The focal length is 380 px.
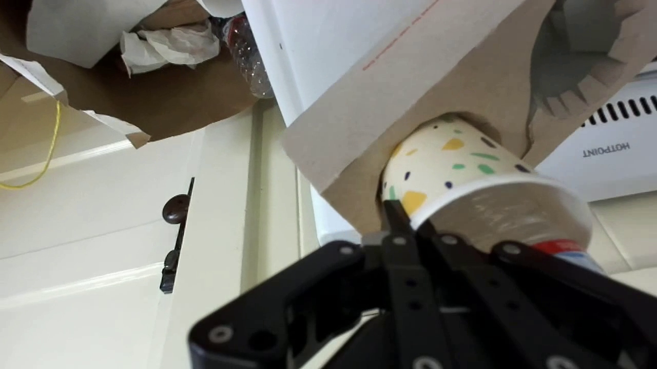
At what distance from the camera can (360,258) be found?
120mm

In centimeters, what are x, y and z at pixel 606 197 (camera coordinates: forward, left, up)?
(38.9, -28.5, -1.2)

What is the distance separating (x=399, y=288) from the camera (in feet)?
0.309

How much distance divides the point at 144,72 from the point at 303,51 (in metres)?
0.357

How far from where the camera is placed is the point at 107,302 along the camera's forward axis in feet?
2.009

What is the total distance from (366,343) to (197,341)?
0.037m

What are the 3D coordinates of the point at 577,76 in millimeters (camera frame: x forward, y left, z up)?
(209, -137, 61)

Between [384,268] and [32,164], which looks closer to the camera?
[384,268]

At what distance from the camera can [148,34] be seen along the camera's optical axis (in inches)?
18.68

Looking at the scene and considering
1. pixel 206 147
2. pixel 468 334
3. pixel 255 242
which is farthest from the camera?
pixel 206 147

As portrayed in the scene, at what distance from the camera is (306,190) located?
52.1 centimetres

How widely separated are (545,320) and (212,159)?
55.1 centimetres

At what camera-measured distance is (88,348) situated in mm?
572

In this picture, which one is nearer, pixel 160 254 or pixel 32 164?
pixel 160 254

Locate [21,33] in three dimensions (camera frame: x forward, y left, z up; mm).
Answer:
(401, 330, 163)

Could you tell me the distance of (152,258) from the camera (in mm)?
642

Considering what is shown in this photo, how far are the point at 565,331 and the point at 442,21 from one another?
15.4cm

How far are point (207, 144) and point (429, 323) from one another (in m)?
0.574

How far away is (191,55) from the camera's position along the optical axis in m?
0.495

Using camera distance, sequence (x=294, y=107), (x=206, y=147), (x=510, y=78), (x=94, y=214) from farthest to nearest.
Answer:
1. (x=94, y=214)
2. (x=206, y=147)
3. (x=294, y=107)
4. (x=510, y=78)

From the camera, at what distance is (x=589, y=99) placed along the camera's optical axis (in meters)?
0.210

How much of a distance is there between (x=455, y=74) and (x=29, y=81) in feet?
5.019

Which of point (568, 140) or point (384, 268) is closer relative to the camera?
point (384, 268)
